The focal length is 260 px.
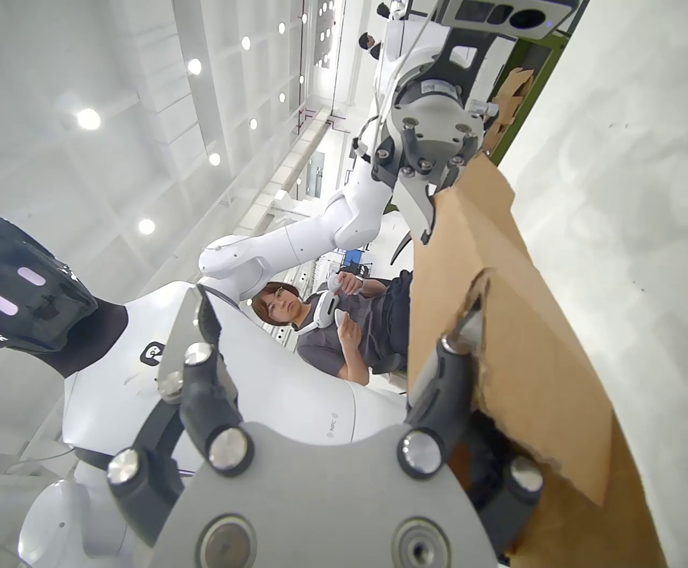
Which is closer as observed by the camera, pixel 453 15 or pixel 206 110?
pixel 453 15

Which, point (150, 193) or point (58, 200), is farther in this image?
point (150, 193)

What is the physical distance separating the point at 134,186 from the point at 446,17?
17.309ft

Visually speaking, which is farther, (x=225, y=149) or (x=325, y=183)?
(x=325, y=183)

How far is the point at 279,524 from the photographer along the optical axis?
0.05 meters

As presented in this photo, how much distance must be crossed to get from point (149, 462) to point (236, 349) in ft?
1.22

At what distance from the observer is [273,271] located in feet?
1.87

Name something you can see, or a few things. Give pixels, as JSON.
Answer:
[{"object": "carton", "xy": [515, 343]}]

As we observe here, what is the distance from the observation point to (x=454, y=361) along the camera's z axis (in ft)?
0.26

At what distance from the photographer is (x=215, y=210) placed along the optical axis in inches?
207.21

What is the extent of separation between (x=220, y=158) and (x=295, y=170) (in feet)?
5.85

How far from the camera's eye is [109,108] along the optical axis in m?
3.39

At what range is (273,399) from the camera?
0.41 m

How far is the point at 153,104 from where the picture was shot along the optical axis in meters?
3.80

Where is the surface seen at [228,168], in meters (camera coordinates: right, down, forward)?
(-2.234, -2.294, 5.417)

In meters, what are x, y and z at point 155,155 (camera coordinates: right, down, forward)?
(-2.974, -2.023, 4.179)

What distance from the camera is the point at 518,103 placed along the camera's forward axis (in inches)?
25.00

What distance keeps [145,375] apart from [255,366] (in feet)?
0.49
